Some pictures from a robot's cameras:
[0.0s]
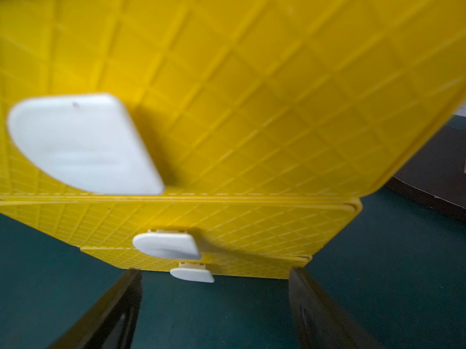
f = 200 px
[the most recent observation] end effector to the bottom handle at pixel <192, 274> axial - 54 mm
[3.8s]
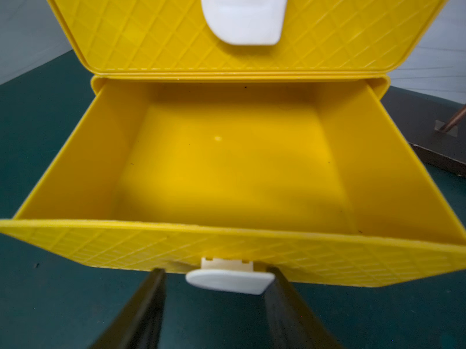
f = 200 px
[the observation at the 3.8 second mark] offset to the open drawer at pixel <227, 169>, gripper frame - 12 mm right / 14 mm up / 91 mm forward
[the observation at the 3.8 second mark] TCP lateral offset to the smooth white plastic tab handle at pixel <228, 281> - 5 mm right
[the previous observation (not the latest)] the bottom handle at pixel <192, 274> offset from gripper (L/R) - 18 mm left
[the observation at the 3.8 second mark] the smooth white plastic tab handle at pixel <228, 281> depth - 90 mm
